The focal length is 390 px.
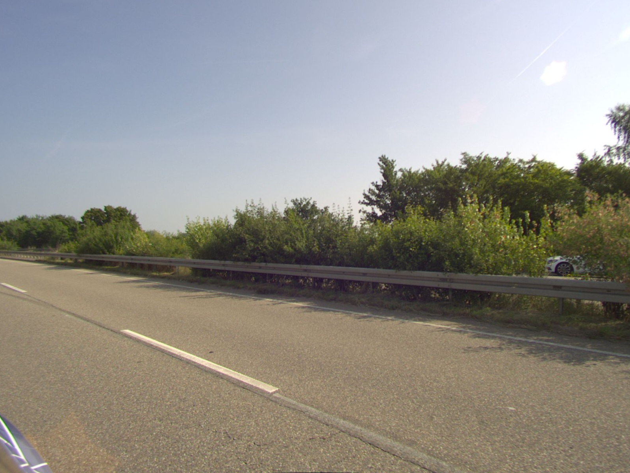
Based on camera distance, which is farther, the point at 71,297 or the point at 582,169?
the point at 582,169

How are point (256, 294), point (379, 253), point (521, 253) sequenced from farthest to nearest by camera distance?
1. point (256, 294)
2. point (379, 253)
3. point (521, 253)

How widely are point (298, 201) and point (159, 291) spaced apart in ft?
113

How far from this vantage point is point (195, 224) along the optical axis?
15.3 meters

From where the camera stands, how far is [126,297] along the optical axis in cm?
1073

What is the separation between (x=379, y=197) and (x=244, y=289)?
84.1 feet

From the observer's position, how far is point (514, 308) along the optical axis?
289 inches

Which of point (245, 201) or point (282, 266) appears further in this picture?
point (245, 201)

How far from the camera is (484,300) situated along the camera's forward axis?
25.6 ft

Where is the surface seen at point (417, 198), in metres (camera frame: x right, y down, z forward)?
(8.58, -3.13, 32.80)

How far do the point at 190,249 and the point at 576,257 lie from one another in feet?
41.4

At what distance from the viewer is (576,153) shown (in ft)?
89.3

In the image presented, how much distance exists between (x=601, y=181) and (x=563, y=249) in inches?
990

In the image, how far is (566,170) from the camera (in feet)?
78.1

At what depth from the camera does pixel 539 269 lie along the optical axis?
764 cm

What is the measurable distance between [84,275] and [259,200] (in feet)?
34.1

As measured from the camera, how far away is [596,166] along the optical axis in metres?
26.3

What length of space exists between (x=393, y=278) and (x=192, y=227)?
920 centimetres

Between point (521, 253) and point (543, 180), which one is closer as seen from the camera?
point (521, 253)

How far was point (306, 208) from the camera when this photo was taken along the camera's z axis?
4557 cm

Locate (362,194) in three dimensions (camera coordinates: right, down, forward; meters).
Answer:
(4.32, -3.70, 35.62)

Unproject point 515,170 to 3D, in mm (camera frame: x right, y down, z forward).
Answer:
(13001, -4177, 25324)

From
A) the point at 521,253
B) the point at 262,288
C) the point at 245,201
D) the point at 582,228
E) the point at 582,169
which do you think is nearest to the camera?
the point at 582,228
